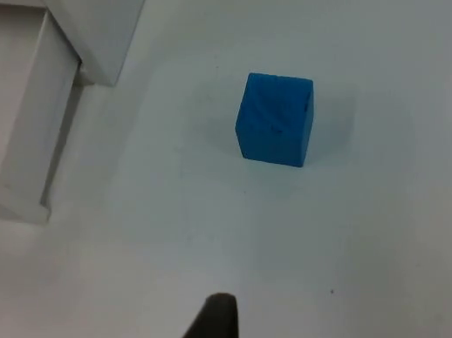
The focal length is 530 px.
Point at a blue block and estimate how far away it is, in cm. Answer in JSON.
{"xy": [276, 113], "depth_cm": 37.9}
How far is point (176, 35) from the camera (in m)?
0.48
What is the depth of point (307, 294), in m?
0.38
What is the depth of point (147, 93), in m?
0.46
